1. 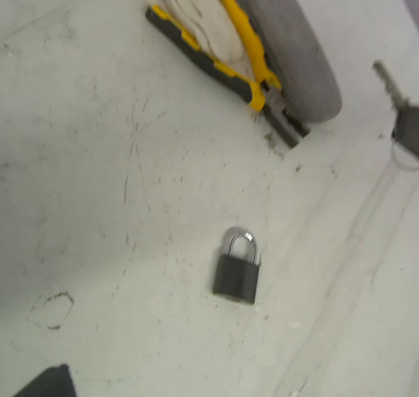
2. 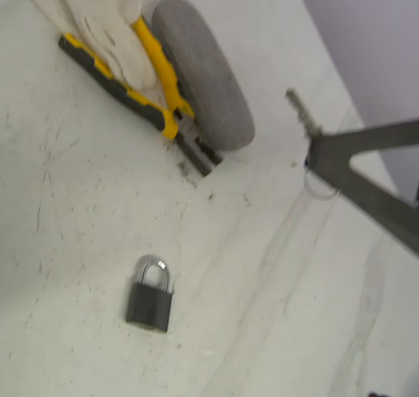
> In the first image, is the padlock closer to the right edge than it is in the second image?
yes
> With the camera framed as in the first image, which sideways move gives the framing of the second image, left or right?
right
